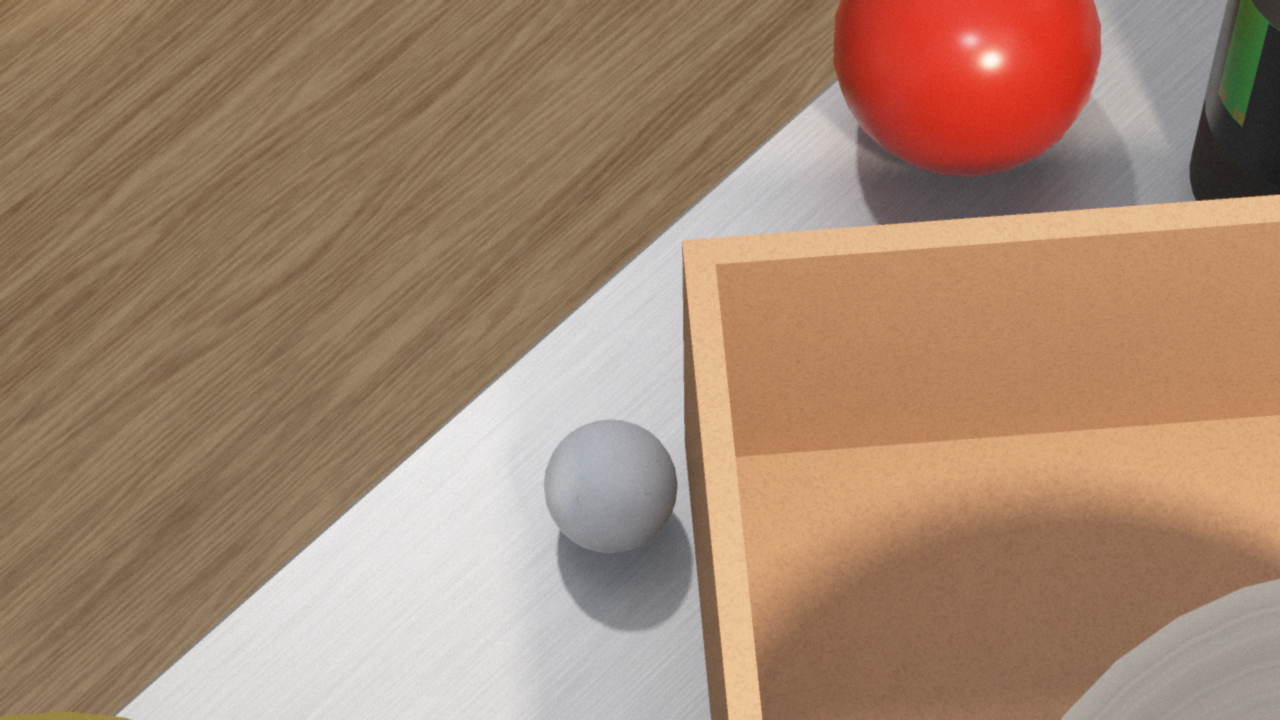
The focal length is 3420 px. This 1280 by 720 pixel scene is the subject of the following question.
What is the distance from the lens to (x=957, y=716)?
3.278 ft

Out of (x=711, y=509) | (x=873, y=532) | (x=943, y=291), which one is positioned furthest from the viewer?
(x=873, y=532)

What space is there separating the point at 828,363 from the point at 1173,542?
0.122 meters

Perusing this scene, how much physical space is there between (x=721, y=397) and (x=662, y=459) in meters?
0.093

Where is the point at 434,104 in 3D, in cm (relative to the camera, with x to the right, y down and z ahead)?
(-13.1, -16.3, 218.8)

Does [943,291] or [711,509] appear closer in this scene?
[711,509]

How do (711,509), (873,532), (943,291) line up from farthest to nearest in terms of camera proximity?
(873,532) → (943,291) → (711,509)

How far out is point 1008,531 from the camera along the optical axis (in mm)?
1028

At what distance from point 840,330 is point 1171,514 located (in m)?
0.128

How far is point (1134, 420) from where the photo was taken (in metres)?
1.041

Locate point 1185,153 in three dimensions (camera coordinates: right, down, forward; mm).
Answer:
(175, -66, 1095)

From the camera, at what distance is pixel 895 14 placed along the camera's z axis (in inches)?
40.86

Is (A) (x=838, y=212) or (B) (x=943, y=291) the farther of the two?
(A) (x=838, y=212)

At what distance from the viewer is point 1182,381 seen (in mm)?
1021

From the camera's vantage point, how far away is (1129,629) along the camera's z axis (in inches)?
39.83

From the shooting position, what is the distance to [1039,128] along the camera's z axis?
1047 mm

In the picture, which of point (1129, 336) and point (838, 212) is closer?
point (1129, 336)

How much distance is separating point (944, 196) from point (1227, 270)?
0.145 meters

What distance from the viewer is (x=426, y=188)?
2157 millimetres

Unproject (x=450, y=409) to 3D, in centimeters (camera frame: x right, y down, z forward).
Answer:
(-11.5, 3.0, 208.1)

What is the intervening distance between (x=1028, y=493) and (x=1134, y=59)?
0.540 feet

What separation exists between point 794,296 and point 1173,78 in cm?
21.2

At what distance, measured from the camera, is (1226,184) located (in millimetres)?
1058
